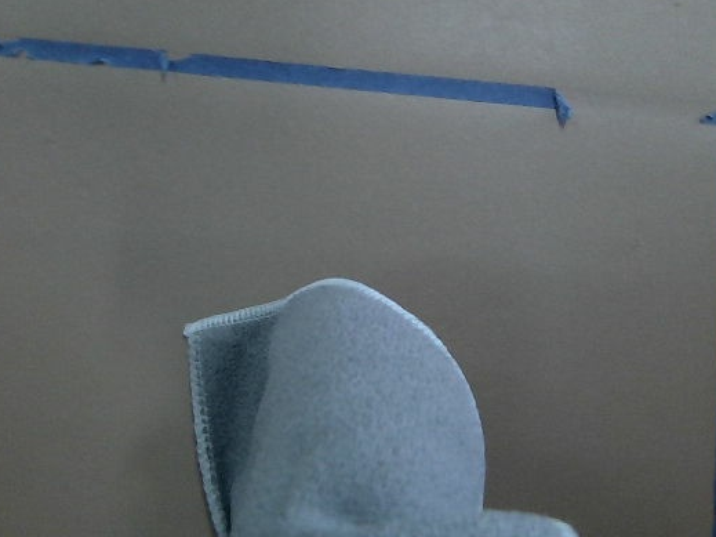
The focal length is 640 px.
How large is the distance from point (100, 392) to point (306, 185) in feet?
0.42

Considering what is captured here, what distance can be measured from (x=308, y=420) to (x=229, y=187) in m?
0.15

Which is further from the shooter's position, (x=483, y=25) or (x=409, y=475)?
(x=483, y=25)

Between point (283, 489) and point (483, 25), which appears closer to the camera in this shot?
point (283, 489)

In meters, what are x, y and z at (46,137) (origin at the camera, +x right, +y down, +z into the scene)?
(-0.141, -0.059, 0.294)

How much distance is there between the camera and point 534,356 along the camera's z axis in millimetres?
279

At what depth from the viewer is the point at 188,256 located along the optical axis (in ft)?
0.94

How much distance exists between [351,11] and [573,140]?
119mm

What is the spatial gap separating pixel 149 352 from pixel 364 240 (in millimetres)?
107

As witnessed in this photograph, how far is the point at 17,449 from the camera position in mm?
280

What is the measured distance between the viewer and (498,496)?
0.898ft

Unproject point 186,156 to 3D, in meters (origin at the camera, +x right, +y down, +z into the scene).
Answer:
(-0.077, -0.051, 0.292)

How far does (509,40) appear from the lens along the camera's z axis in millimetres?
295

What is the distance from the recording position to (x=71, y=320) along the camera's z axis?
285 millimetres

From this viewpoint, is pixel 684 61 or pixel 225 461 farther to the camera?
pixel 684 61

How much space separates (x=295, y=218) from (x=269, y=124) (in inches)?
1.78

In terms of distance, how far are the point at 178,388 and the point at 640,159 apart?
0.23m

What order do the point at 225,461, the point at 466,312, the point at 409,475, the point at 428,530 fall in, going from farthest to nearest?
1. the point at 466,312
2. the point at 225,461
3. the point at 409,475
4. the point at 428,530

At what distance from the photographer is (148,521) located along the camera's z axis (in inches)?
10.85

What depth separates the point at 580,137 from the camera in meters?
0.29

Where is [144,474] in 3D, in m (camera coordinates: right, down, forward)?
(-0.092, 0.089, 0.278)

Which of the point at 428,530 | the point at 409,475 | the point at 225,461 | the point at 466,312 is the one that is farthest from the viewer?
the point at 466,312

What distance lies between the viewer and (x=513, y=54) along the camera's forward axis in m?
0.29
